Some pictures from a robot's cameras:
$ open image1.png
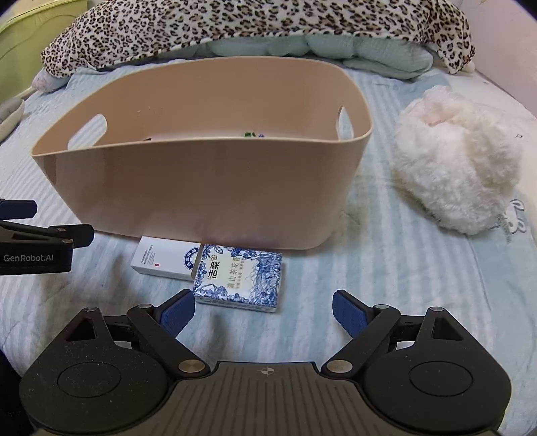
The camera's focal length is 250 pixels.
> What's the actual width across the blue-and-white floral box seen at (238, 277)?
2.4 inches
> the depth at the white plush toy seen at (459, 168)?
7.4 inches
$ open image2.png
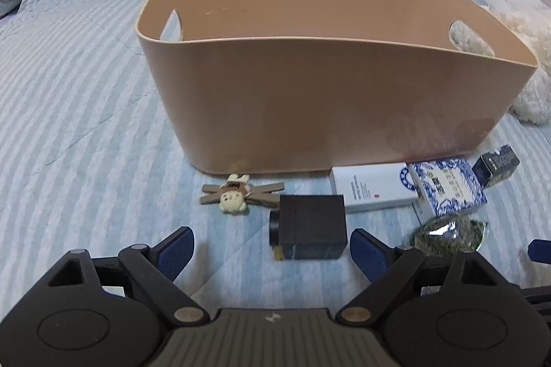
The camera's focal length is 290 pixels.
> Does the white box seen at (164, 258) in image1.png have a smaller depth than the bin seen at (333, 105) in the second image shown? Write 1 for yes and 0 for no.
0
